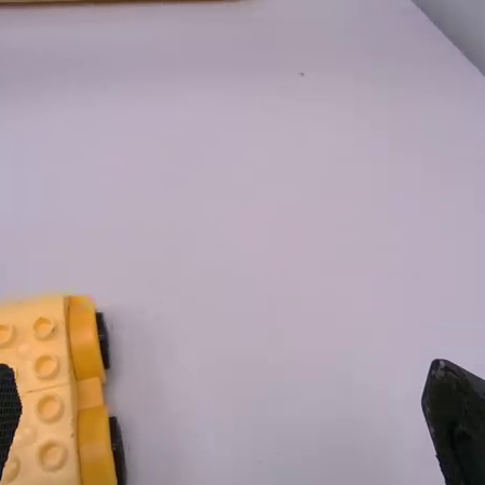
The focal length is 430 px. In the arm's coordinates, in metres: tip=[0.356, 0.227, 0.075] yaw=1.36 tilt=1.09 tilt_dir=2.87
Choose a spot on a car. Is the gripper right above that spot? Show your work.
Car: pixel (43, 400)
Spot straight below the gripper: (188, 461)
Gap right in the picture ~ -0.056 m
Gap up in the picture ~ 0.014 m
Picture right, in the arm's axes = (cos(yaw), sin(yaw)) = (cos(1.36), sin(1.36)) = (0.209, 0.978)
Picture up, in the arm's axes = (-sin(yaw), cos(yaw)) = (-0.978, 0.209)
Move = gap right * picture right + gap up * picture up = -0.056 * (0.209, 0.978) + 0.014 * (-0.978, 0.209) = (-0.025, -0.052) m
Target = tip + move = (0.356, 0.227) + (-0.025, -0.052) = (0.331, 0.175) m
Length of the move = sqrt((-0.025)**2 + (-0.052)**2) = 0.058 m
Lined up (within 0.02 m)? 0.058 >= 0.02, so no
